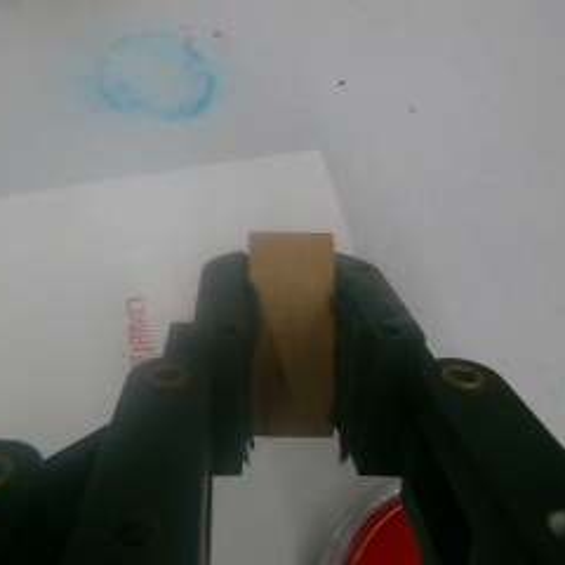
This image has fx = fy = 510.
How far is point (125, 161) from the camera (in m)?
0.198
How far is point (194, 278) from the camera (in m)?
0.185
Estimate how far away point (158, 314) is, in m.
0.179
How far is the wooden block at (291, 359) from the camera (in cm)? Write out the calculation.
Physical size ≈ 3.6 cm
Opposite edges: (291, 234), (291, 434)
Apparent size = 434 - 234 = 200 px
Depth = focal length * physical size / apparent size = 510 * 3.6 / 200 = 9.2 cm
